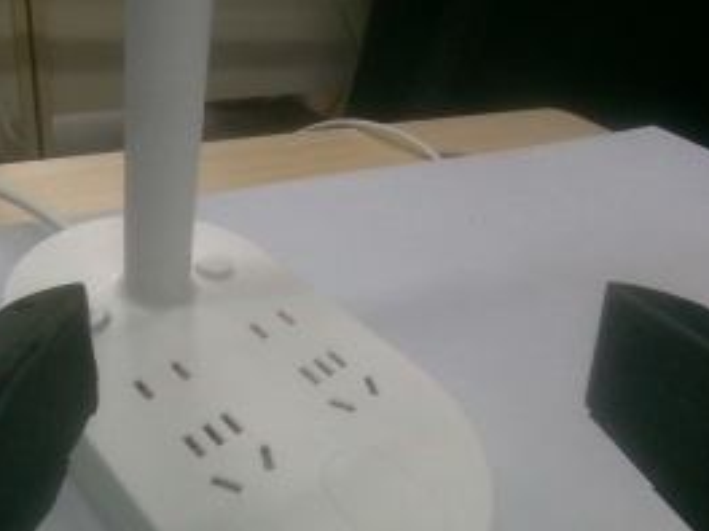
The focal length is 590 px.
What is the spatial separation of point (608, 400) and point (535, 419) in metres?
0.149

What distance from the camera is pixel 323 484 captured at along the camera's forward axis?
5.90 inches

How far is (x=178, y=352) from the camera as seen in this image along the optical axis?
0.175m

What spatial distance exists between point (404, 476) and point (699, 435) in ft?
0.309

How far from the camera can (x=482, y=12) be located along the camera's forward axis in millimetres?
1255

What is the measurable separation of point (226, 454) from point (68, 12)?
1332 mm

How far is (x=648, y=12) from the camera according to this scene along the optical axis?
909 mm

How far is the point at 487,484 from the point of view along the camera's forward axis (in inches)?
6.44

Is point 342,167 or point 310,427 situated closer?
point 310,427

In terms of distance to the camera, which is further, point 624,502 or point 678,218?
point 678,218

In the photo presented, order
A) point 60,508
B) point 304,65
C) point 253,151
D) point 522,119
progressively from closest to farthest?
point 60,508 → point 253,151 → point 522,119 → point 304,65

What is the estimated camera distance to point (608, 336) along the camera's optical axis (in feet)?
0.296

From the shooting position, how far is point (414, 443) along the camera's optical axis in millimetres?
169

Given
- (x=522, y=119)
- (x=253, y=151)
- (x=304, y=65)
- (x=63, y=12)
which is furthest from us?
(x=304, y=65)

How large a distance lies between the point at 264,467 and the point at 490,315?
16.0 cm

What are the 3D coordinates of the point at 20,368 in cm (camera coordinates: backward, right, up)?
(-6.5, -4.0, -1.2)

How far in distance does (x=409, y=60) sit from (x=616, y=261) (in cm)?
120.7

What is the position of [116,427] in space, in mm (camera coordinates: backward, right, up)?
(-148, -64, -43)

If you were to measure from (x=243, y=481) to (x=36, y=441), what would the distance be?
83 millimetres

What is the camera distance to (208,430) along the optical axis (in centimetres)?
15.5

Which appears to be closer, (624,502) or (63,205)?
(624,502)

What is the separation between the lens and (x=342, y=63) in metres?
1.723

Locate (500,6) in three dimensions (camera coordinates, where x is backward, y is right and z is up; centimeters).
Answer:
(-120.8, 28.6, 51.6)
